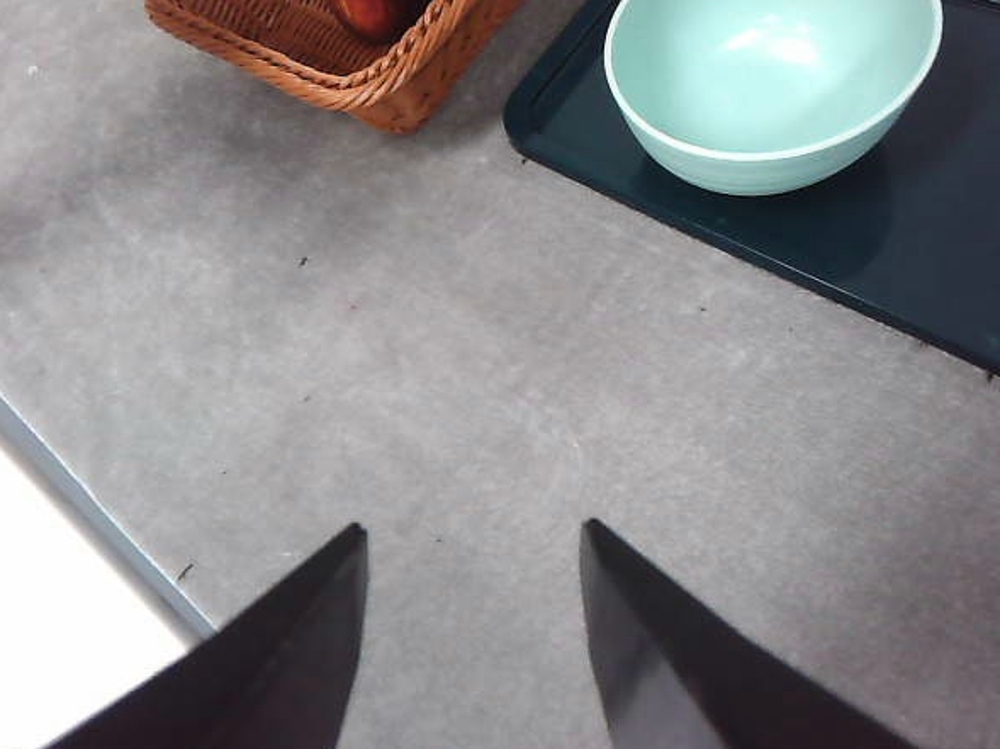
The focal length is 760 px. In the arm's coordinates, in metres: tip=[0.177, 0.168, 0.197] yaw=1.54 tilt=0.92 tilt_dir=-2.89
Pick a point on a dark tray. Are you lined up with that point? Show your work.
Dark tray: at (895, 236)
Spot straight below the gripper: (637, 674)
Error right in the image ≈ 0.118 m
Error up in the image ≈ 0.157 m
Image right, in the arm's axes = (cos(yaw), sin(yaw)) = (cos(1.54), sin(1.54)) = (0.031, 1.000)
Image up, in the arm's axes = (-sin(yaw), cos(yaw)) = (-1.000, 0.031)
Move = error right × image right + error up × image up = 0.118 × (0.031, 1.000) + 0.157 × (-1.000, 0.031) = (-0.153, 0.123) m
Target = tip + move = (0.177, 0.168) + (-0.153, 0.123) = (0.024, 0.291) m
Length of the move = √((-0.153)² + 0.123²) = 0.196 m
Lined up (within 0.02 m)? 0.196 ≥ 0.02, so no
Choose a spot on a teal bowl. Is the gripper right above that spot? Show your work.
Teal bowl: at (759, 72)
Spot straight below the gripper: (637, 674)
Error right in the image ≈ 0.082 m
Error up in the image ≈ 0.252 m
Image right, in the arm's axes = (cos(yaw), sin(yaw)) = (cos(1.54), sin(1.54)) = (0.031, 1.000)
Image up, in the arm's axes = (-sin(yaw), cos(yaw)) = (-1.000, 0.031)
Move = error right × image right + error up × image up = 0.082 × (0.031, 1.000) + 0.252 × (-1.000, 0.031) = (-0.249, 0.090) m
Target = tip + move = (0.177, 0.168) + (-0.249, 0.090) = (-0.072, 0.258) m
Length of the move = √((-0.249)² + 0.090²) = 0.265 m
Lined up (within 0.02 m)? 0.265 ≥ 0.02, so no
